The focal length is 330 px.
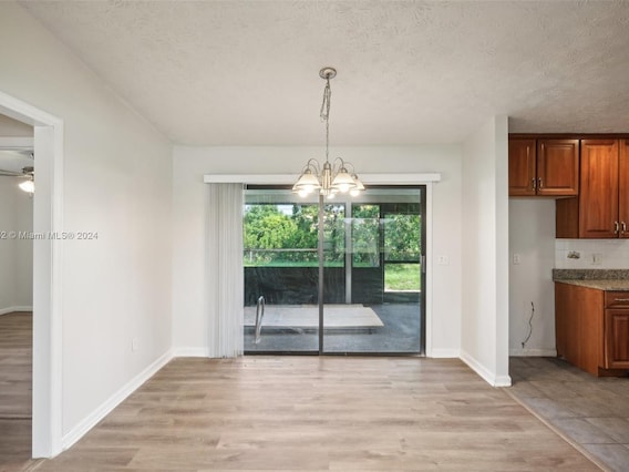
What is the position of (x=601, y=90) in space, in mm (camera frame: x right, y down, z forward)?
(2240, -1136, 2634)

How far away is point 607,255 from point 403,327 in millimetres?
2497

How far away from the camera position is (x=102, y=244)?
2.55 metres

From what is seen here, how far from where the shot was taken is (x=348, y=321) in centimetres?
414

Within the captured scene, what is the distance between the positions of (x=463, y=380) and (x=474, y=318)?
68 centimetres

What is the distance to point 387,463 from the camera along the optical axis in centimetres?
204

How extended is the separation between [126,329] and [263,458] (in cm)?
167

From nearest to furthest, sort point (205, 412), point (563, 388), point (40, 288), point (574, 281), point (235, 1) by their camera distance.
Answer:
point (235, 1)
point (40, 288)
point (205, 412)
point (563, 388)
point (574, 281)

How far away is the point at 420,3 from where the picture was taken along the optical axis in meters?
1.68

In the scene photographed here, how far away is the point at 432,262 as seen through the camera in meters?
4.00

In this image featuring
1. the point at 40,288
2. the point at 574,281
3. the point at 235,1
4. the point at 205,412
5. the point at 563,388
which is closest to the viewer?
the point at 235,1

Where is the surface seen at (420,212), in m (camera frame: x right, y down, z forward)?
(1.28, -0.29, 4.08)

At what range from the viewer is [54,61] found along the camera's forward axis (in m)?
2.02

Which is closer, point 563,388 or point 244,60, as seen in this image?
point 244,60

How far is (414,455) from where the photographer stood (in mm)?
2122

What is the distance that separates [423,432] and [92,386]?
2.42m

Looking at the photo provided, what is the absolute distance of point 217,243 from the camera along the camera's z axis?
3.93m

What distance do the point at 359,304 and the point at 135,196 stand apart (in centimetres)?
274

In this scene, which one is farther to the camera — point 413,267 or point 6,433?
point 413,267

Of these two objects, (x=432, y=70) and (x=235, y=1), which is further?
(x=432, y=70)

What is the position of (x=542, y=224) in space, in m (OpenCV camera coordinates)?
(2.69, -0.14, 3.99)

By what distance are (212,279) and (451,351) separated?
9.72 ft

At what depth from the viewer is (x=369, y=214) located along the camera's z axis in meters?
4.08
